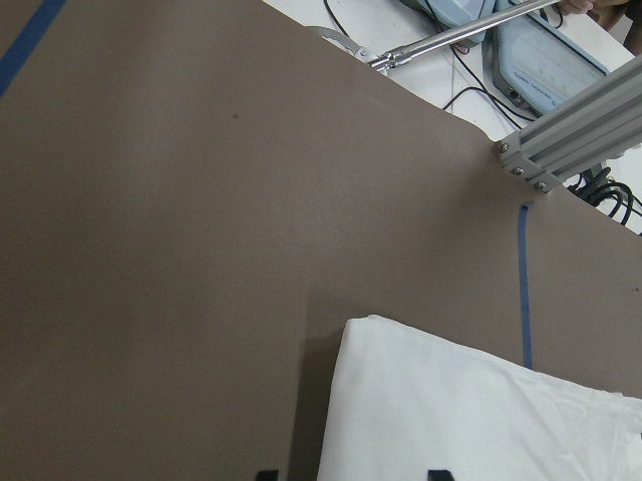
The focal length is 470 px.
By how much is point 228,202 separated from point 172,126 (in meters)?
0.058

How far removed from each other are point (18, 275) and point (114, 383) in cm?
6.7

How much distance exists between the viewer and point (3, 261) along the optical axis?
21.5 cm

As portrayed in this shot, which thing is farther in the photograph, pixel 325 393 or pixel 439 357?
pixel 439 357

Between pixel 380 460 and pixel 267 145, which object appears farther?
pixel 267 145

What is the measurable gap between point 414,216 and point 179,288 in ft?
0.631

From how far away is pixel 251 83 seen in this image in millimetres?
328

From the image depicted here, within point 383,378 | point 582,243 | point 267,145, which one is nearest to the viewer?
point 383,378

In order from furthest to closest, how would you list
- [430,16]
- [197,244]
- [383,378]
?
[430,16] → [383,378] → [197,244]

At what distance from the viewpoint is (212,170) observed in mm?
287

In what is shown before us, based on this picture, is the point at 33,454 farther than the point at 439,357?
No

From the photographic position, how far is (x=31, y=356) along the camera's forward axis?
8.17 inches

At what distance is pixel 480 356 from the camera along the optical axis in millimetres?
344

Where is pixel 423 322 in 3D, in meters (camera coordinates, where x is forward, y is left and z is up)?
(0.332, -0.073, -0.056)

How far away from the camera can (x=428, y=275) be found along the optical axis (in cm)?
35.0

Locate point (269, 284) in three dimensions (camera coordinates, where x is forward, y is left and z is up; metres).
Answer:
(0.280, 0.031, -0.025)

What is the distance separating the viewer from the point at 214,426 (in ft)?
0.773

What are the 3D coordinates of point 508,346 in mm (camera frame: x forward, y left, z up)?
(367, -147, -81)

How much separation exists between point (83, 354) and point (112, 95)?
0.149 metres

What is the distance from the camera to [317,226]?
314mm

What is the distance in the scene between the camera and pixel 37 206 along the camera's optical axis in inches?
9.07

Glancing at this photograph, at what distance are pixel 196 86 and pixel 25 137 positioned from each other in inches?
4.20

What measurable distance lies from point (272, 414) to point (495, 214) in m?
0.272
